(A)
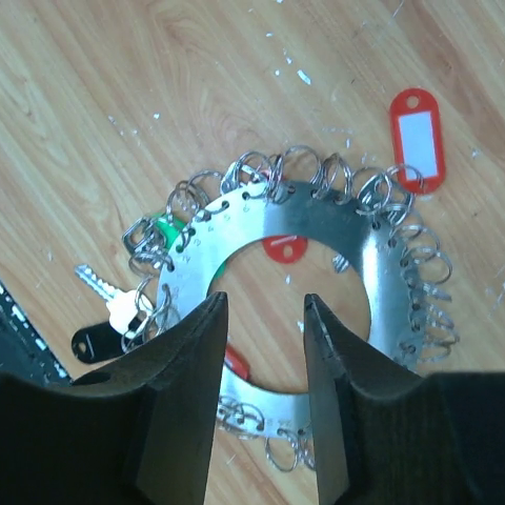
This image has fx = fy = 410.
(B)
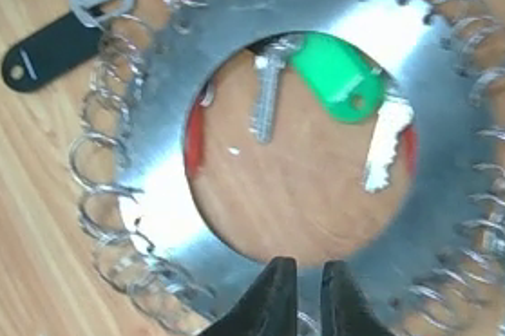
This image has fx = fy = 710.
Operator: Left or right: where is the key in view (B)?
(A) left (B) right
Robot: (B) right
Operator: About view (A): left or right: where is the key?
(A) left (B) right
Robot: (A) left
